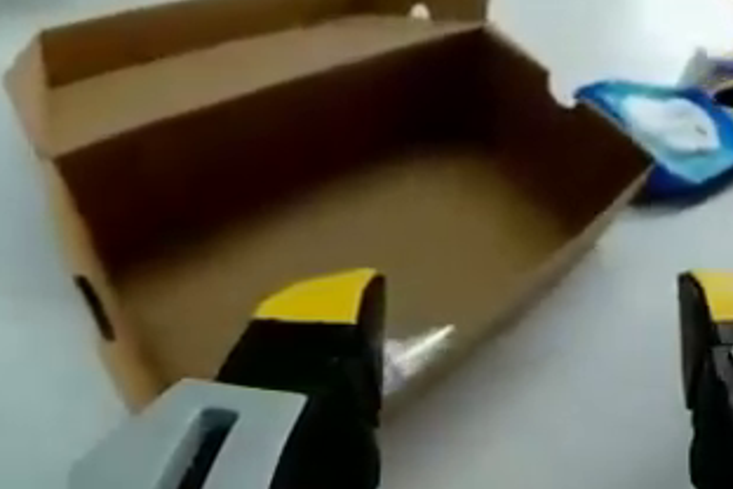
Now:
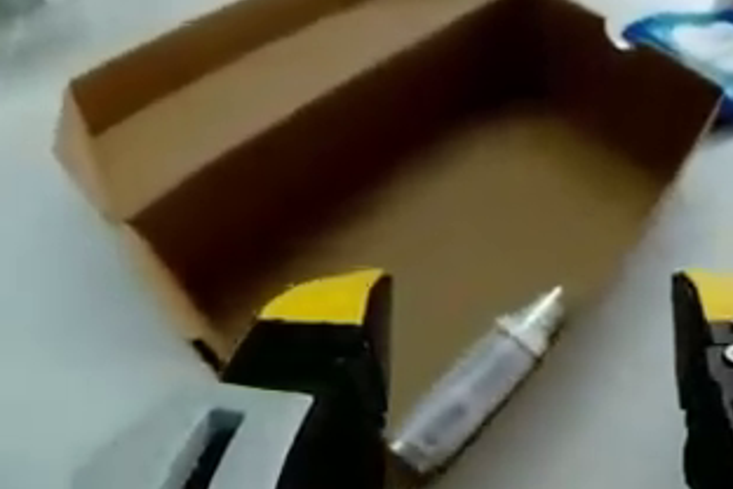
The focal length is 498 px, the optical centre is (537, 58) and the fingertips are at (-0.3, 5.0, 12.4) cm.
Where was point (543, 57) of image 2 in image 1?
[494, 106]
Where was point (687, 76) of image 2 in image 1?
[621, 141]
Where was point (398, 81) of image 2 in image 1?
[333, 95]
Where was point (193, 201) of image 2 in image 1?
[117, 163]
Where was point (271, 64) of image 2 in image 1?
[226, 58]
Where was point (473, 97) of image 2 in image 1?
[415, 129]
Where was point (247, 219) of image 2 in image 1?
[165, 197]
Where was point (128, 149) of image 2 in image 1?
[76, 104]
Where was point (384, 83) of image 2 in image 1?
[318, 94]
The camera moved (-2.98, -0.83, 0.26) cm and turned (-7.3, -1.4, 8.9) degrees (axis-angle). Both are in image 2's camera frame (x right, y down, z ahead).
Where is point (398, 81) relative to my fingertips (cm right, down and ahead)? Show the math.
Same point in image 1: (333, 95)
Lens distortion: too large to triangulate
Estimated depth ≈ 26.6 cm
Right of the camera ≈ -7.6 cm
Down from the camera ≈ 1.2 cm
Offset = (right, down, depth) - fingertips = (-7.6, 1.2, 26.6) - (-0.3, 5.0, 12.4) = (-7.3, -3.8, 14.2) cm
Between the fingers? no
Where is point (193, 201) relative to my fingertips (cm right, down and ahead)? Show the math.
Same point in image 1: (117, 163)
Lens distortion: too large to triangulate
Estimated depth ≈ 16.9 cm
Right of the camera ≈ -14.6 cm
Down from the camera ≈ 6.1 cm
Offset = (right, down, depth) - fingertips = (-14.6, 6.1, 16.9) - (-0.3, 5.0, 12.4) = (-14.3, 1.1, 4.5) cm
Between the fingers? no
